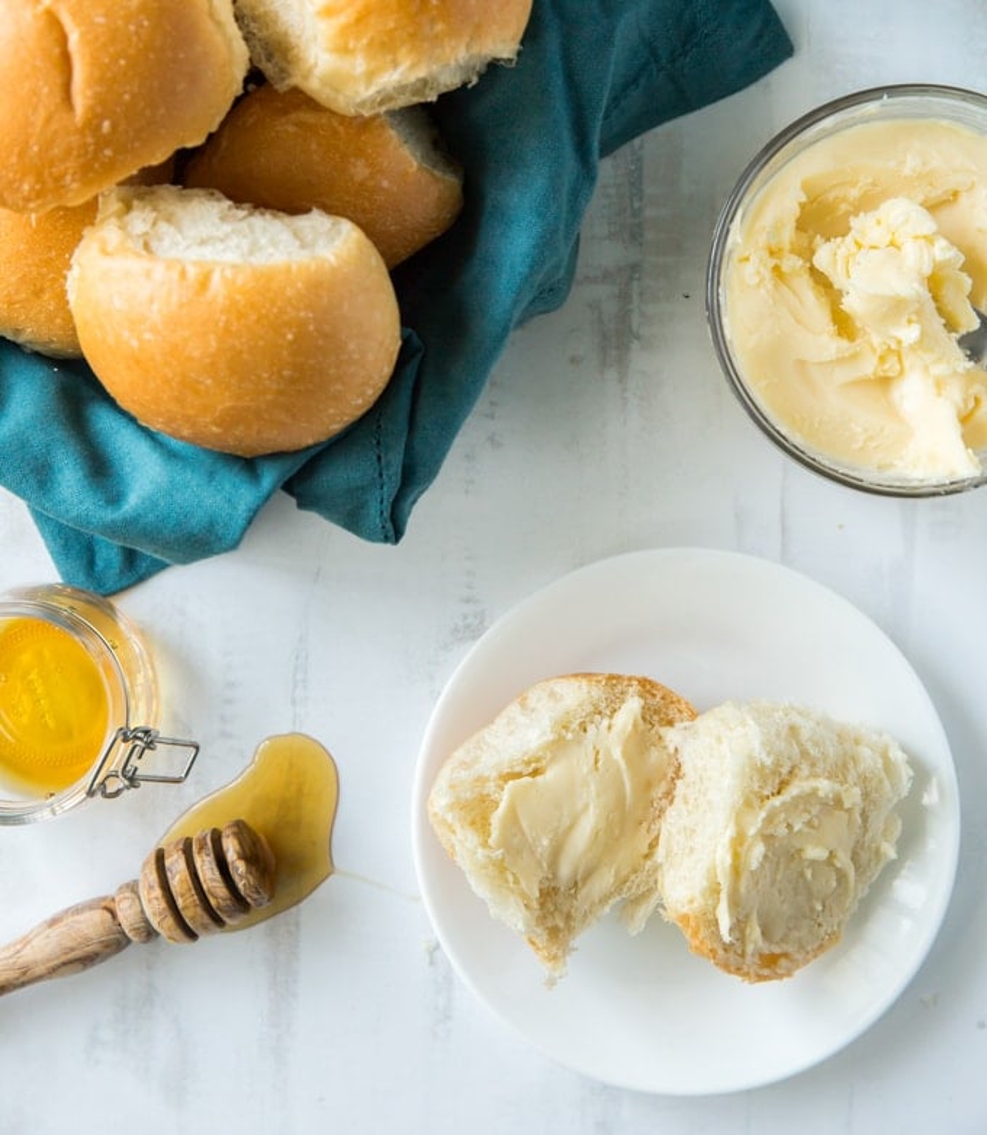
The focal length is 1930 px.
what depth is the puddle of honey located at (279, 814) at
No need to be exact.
63 cm
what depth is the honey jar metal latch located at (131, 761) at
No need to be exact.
62 cm
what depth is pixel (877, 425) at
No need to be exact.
57 cm
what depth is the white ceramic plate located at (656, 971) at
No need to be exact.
61 cm
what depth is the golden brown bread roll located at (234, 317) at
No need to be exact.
50 cm
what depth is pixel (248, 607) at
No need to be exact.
62 cm
